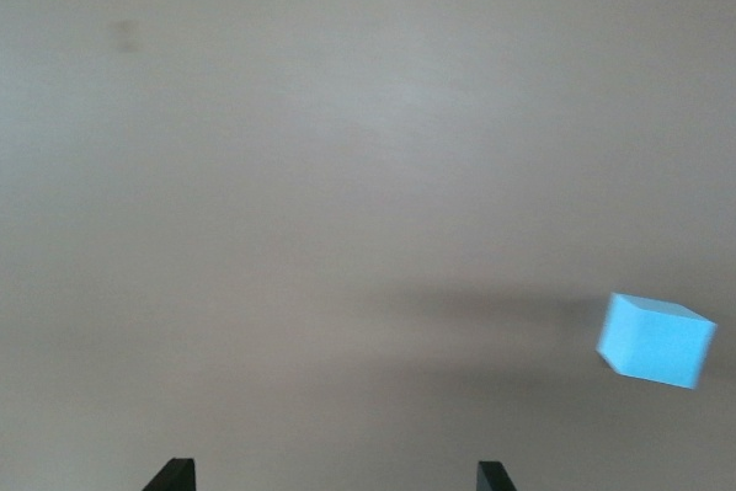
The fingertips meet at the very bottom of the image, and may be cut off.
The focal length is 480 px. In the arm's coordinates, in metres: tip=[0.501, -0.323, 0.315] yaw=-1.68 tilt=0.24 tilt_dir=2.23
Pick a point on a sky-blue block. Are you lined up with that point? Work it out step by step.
Sky-blue block: pixel (652, 340)
Spot straight below the gripper: (413, 271)
Error right in the picture ~ 0.203 m
Error up in the picture ~ -0.040 m
Picture right, in the arm's axes = (cos(yaw), sin(yaw)) = (cos(-1.68), sin(-1.68)) = (-0.109, -0.994)
Picture up, in the arm's axes = (-sin(yaw), cos(yaw)) = (0.994, -0.109)
Move = error right * picture right + error up * picture up = 0.203 * (-0.109, -0.994) + (-0.040) * (0.994, -0.109) = (-0.062, -0.197) m
Target = tip + move = (0.501, -0.323) + (-0.062, -0.197) = (0.439, -0.520) m
Distance to move = sqrt((-0.062)**2 + (-0.197)**2) = 0.207 m
Lined up (within 0.02 m)? 0.207 >= 0.02, so no
